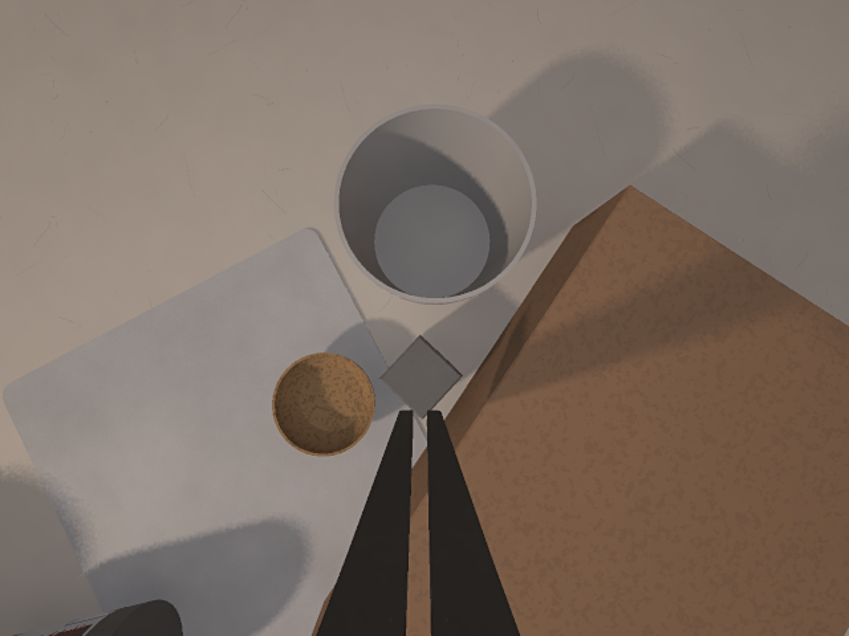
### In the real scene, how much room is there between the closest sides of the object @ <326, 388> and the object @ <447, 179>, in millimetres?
42

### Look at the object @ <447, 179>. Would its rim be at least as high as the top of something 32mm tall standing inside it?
Yes

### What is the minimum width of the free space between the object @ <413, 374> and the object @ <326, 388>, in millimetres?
7

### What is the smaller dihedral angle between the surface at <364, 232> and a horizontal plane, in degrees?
83

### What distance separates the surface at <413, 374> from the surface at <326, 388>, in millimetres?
57

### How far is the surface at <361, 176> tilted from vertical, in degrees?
4

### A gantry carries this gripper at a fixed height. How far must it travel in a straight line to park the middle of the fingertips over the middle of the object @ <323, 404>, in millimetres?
51

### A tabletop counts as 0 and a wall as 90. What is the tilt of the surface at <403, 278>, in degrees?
1

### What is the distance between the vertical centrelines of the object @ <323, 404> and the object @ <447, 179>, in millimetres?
105

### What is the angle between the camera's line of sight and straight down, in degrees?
3

